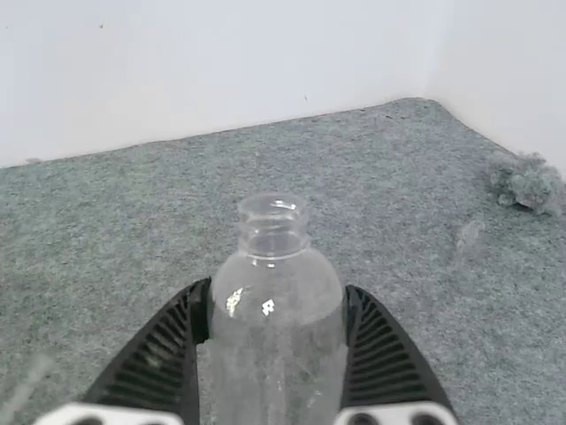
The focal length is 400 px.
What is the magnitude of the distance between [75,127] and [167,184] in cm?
13.0

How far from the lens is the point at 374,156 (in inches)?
16.58

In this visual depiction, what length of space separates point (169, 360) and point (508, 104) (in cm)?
45.8

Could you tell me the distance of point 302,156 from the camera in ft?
1.380

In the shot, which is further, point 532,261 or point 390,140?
point 390,140

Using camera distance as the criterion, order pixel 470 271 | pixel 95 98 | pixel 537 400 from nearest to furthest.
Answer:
pixel 537 400
pixel 470 271
pixel 95 98

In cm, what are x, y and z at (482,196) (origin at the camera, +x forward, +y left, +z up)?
(36.8, -17.7, 1.6)

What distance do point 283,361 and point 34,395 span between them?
194 mm

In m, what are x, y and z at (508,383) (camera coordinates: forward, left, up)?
(0.234, -0.127, -0.100)

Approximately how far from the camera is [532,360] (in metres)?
0.245

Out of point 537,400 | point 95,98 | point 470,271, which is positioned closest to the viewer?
point 537,400

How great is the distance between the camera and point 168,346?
0.100m

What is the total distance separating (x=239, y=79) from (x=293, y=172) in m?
0.132

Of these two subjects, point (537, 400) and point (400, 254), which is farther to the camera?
point (400, 254)

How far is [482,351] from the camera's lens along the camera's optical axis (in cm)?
25.0

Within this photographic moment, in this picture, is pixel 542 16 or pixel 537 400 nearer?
pixel 537 400

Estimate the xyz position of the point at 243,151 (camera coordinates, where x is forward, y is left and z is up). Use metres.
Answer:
(0.427, 0.050, 0.066)

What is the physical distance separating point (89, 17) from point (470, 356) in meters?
0.427

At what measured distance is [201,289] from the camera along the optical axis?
0.130 metres

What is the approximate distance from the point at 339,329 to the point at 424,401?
45mm

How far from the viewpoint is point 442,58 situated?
50.0 centimetres

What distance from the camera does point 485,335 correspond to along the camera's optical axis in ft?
0.851

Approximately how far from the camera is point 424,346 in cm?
25.4
